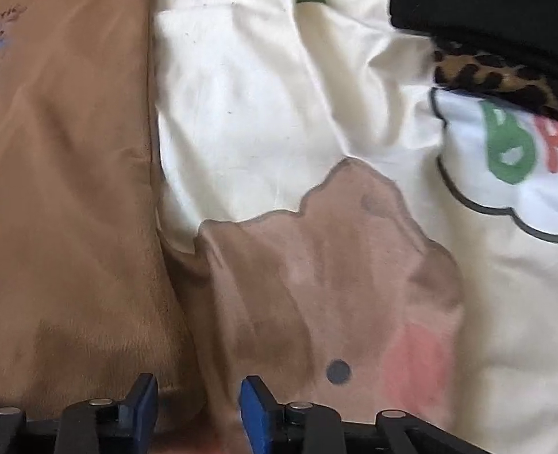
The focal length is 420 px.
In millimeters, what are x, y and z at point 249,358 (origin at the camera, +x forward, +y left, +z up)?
(181, 12, -57)

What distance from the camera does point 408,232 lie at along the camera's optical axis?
0.165m

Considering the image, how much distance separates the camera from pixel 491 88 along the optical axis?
19.9 centimetres

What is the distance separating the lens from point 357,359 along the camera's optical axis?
0.176 metres

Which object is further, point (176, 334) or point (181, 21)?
point (181, 21)

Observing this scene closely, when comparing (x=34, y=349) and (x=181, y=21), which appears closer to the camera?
(x=34, y=349)

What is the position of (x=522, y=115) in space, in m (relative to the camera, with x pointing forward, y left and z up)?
(0.198, -0.133, 0.063)

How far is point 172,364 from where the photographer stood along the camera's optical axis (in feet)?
0.557

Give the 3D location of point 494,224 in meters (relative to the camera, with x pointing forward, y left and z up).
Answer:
(0.188, -0.105, 0.004)

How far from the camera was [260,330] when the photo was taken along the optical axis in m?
0.184

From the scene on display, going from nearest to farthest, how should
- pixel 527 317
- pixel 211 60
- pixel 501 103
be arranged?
pixel 527 317
pixel 501 103
pixel 211 60

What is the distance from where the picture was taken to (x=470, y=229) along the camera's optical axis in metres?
0.190

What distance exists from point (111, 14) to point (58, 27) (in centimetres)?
6.8

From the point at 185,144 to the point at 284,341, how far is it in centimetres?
12.3

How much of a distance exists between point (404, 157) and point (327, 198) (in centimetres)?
4.3

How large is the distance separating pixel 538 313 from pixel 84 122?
0.283 metres

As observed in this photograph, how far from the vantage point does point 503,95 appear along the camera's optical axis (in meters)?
0.201

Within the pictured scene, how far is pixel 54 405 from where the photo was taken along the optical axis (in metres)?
0.170

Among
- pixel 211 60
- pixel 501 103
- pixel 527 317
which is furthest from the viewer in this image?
pixel 211 60

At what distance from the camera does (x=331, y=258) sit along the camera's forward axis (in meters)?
0.192

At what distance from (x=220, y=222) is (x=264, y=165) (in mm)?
38

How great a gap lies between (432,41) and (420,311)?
0.156m
